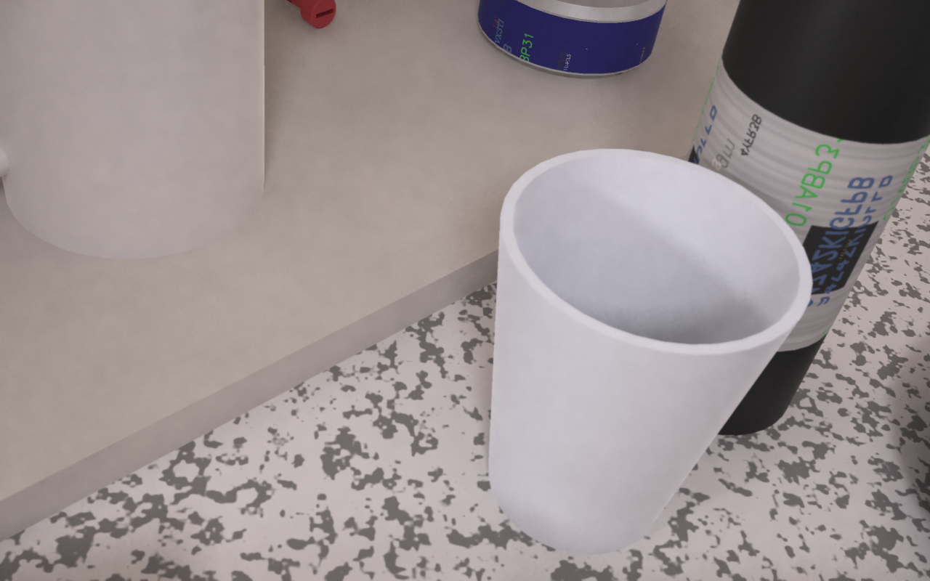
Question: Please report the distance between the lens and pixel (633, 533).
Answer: 11.1 inches

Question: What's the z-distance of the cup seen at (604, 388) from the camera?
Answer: 8.9 inches

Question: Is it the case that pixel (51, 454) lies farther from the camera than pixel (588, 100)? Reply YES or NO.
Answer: NO

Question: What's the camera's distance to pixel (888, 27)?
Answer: 9.1 inches

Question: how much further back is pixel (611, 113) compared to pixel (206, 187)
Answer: 4.4 inches

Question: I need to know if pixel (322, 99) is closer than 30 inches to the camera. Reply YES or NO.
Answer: YES

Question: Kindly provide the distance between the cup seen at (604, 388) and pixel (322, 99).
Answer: 9.0 inches

